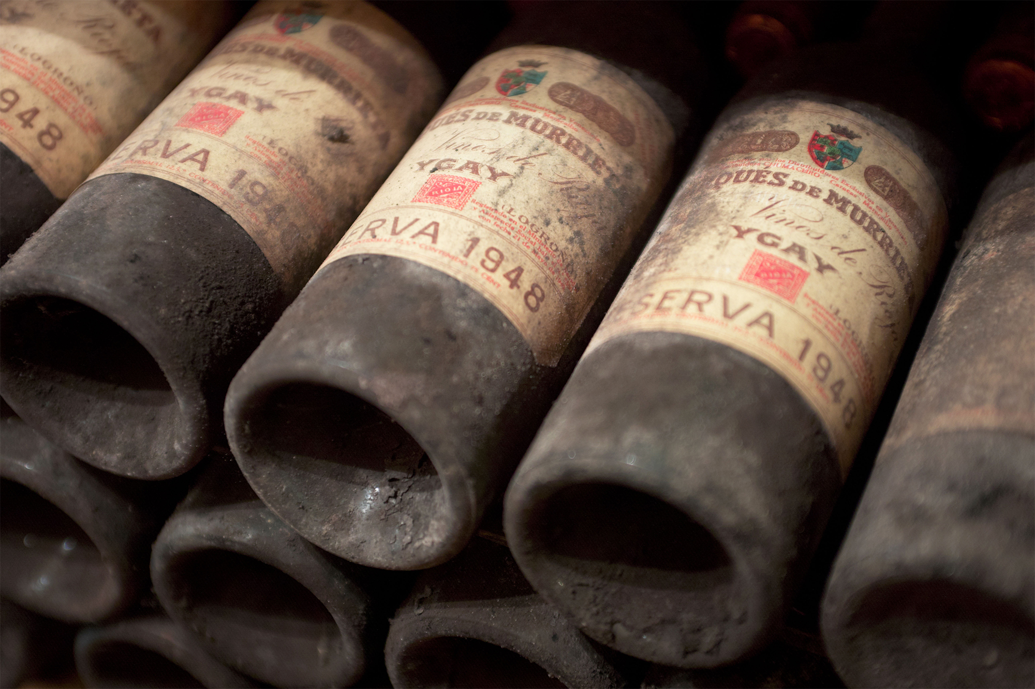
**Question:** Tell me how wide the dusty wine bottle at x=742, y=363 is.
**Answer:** 65 mm

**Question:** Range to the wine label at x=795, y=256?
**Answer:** 268 mm

